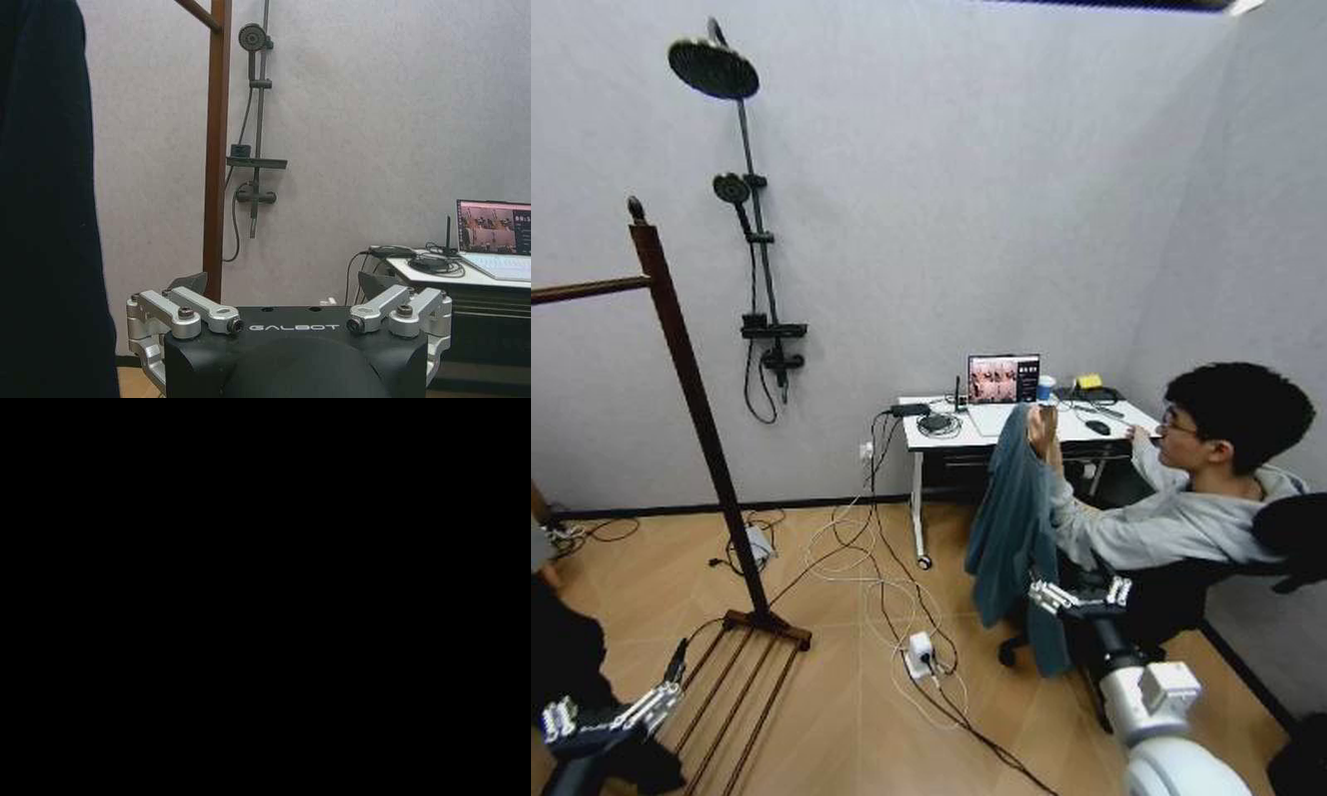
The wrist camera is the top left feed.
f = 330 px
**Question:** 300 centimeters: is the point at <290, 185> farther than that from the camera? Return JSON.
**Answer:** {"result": false}

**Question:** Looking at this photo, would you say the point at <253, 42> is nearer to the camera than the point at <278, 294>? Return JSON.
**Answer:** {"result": true}

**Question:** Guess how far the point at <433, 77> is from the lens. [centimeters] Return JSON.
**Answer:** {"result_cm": 156}

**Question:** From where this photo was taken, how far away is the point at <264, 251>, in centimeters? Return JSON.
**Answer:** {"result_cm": 167}

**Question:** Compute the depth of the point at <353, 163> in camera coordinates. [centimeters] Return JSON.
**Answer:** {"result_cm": 161}

